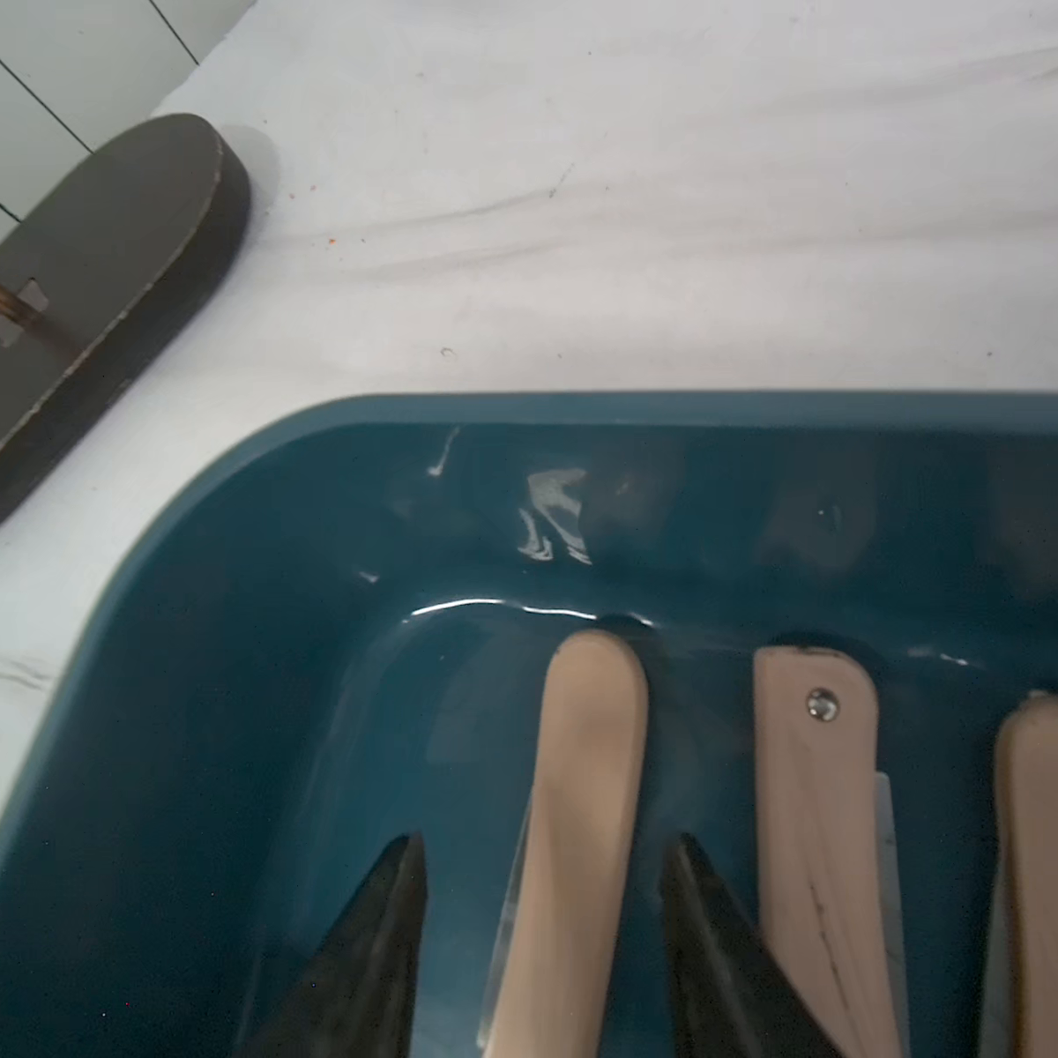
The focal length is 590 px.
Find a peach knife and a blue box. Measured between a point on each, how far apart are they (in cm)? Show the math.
Peach knife: at (586, 732), depth ≈ 12.0 cm
Blue box: at (265, 513), depth ≈ 11.5 cm
Difference across the image ≈ 7.5 cm
Depth difference = 12.0 − 11.5 = 0.5 cm
Total distance = √(difference across the image² + depth difference²) = √(7.5² + 0.5²) = 7.5 cm
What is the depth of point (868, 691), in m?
0.108
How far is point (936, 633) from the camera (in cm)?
11.1
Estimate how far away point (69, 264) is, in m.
0.248
